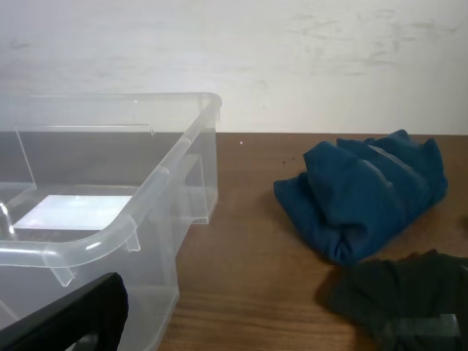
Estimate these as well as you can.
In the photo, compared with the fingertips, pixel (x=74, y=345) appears lower.
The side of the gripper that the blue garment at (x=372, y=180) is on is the right.
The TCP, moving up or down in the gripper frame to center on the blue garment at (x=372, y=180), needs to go 2.4in down.
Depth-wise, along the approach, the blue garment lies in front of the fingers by 8.0in.
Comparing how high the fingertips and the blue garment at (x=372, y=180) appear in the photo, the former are lower.
